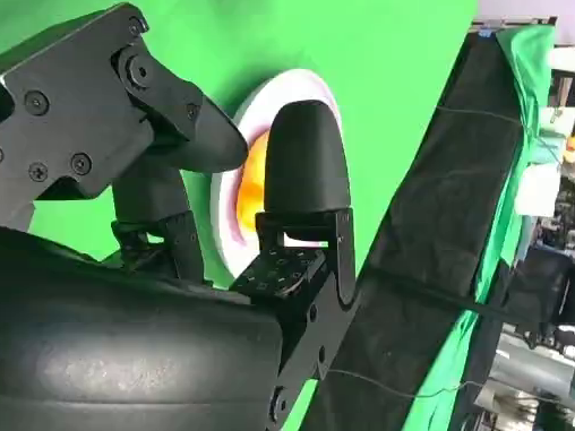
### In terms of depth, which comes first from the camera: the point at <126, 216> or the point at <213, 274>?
That's the point at <126, 216>.

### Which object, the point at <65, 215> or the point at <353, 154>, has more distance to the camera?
the point at <353, 154>

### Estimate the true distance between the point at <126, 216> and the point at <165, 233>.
Estimated: 1.4 cm.

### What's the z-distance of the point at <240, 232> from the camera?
About 34.4 cm.

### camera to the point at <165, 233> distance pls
Approximately 13.8 cm.

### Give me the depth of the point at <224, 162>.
13.0 cm, roughly.

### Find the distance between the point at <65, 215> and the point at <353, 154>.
33.4 cm

